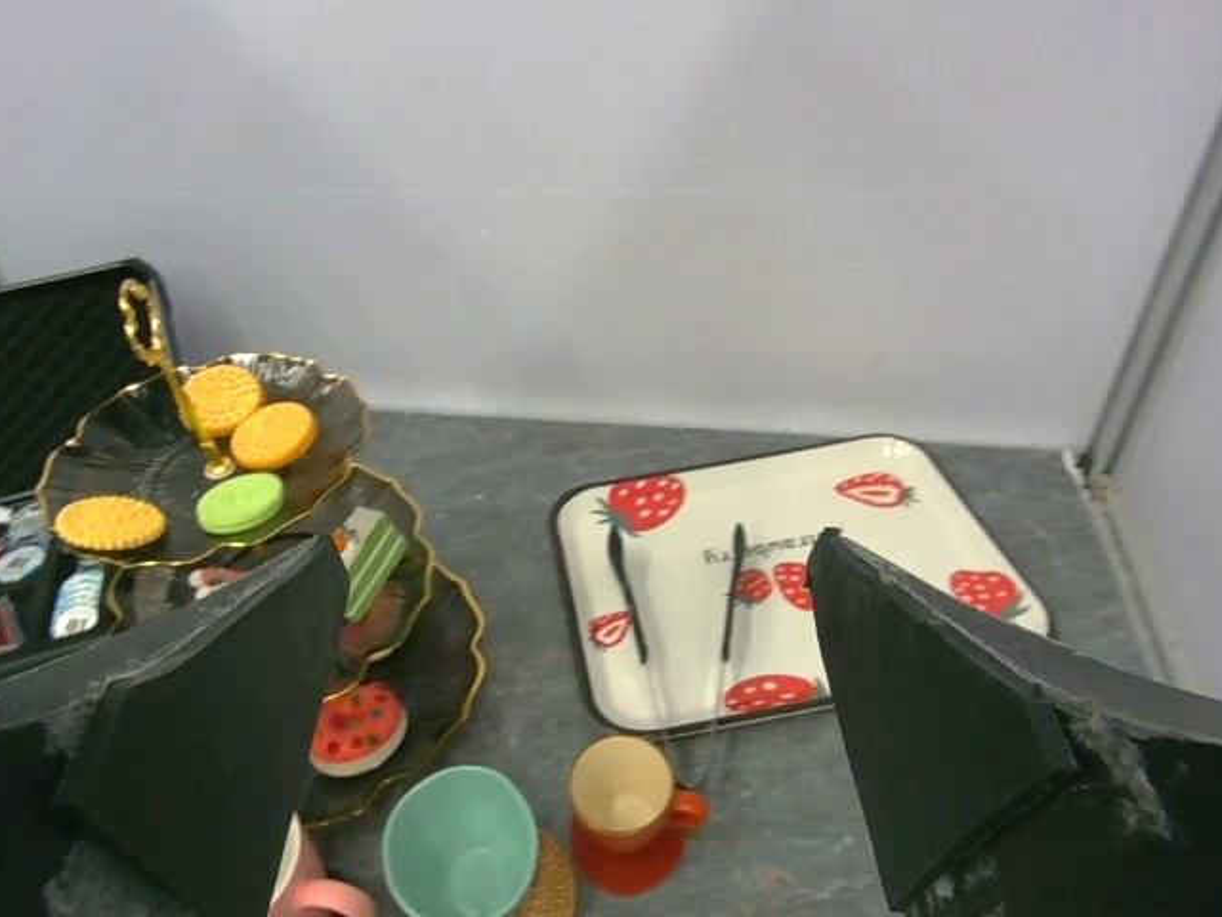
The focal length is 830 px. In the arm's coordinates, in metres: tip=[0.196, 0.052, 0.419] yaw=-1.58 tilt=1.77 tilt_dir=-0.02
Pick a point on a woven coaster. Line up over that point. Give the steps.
Woven coaster: pixel (556, 870)
Going straight down, the gripper lands: below the image
Offset right in the image ≈ -0.054 m
Offset up in the image ≈ 0.125 m
Image right, in the arm's axes = (cos(yaw), sin(yaw)) = (cos(-1.58), sin(-1.58)) = (-0.009, -1.000)
Image up, in the arm's axes = (-sin(yaw), cos(yaw)) = (1.000, -0.009)
Move = offset right × image right + offset up × image up = -0.054 × (-0.009, -1.000) + 0.125 × (1.000, -0.009) = (0.125, 0.053) m
New position = tip + move = (0.196, 0.052) + (0.125, 0.053) = (0.321, 0.105) m
Distance to move = √(0.125² + 0.053²) = 0.136 m
Lined up to begin with (within 0.02 m)? 0.136 ≥ 0.02, so no
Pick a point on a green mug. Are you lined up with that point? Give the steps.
Green mug: pixel (461, 826)
Going straight down, the gripper lands: below the image
Offset right in the image ≈ -0.108 m
Offset up in the image ≈ 0.137 m
Image right, in the arm's axes = (cos(yaw), sin(yaw)) = (cos(-1.58), sin(-1.58)) = (-0.009, -1.000)
Image up, in the arm's axes = (-sin(yaw), cos(yaw)) = (1.000, -0.009)
Move = offset right × image right + offset up × image up = -0.108 × (-0.009, -1.000) + 0.137 × (1.000, -0.009) = (0.138, 0.107) m
New position = tip + move = (0.196, 0.052) + (0.138, 0.107) = (0.334, 0.159) m
Distance to move = √(0.138² + 0.107²) = 0.175 m
Lined up (within 0.02 m)? 0.175 ≥ 0.02, so no
